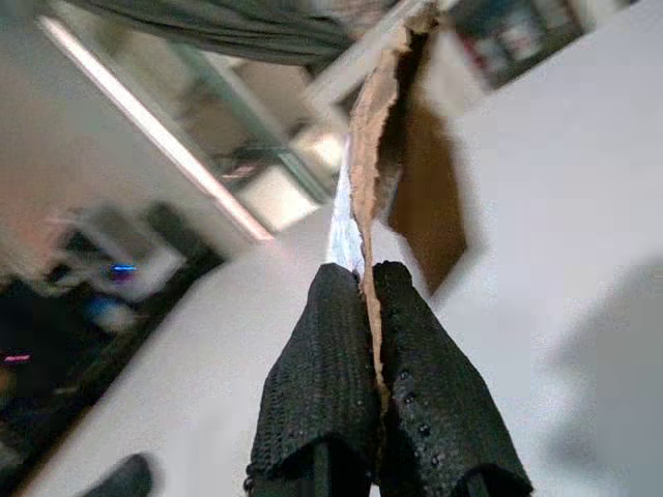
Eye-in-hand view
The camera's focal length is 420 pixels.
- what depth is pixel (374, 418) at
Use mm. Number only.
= 59
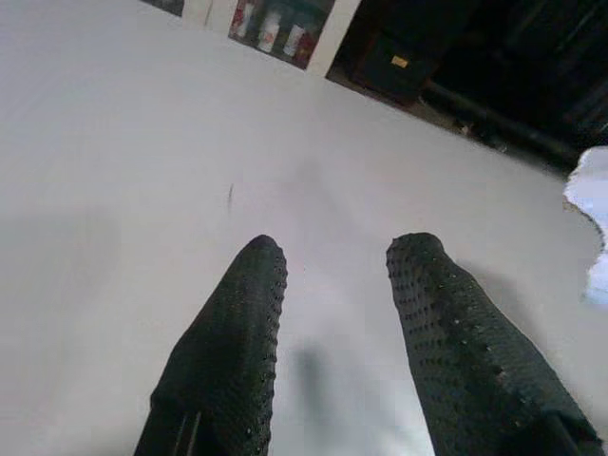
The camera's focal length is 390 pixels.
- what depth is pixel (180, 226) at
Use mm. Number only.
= 216
